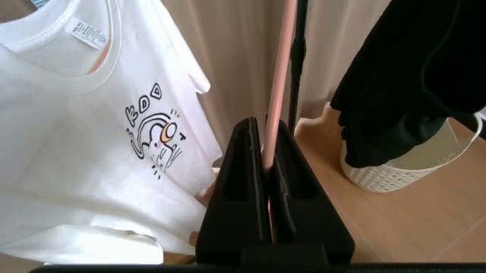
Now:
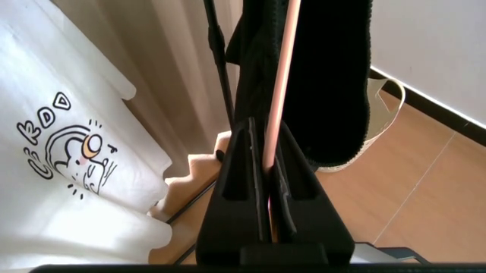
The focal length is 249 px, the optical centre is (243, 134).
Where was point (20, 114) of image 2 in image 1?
[129, 100]
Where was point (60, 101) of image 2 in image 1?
[155, 91]
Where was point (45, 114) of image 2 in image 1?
[143, 101]
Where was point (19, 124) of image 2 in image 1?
[127, 108]
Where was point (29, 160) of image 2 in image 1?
[131, 140]
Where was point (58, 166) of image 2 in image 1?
[143, 146]
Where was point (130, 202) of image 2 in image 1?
[184, 185]
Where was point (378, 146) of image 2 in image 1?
[437, 177]
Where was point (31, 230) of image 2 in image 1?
[122, 199]
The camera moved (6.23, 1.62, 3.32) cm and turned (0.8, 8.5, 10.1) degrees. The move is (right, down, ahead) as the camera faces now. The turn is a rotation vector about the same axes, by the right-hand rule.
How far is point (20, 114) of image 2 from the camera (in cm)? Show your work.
Same point in image 1: (129, 100)
Lens distortion: too large to triangulate
Depth ≈ 35.6 cm
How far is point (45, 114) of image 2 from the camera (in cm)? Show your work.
Same point in image 1: (143, 101)
Lens distortion: too large to triangulate
Depth ≈ 39.5 cm
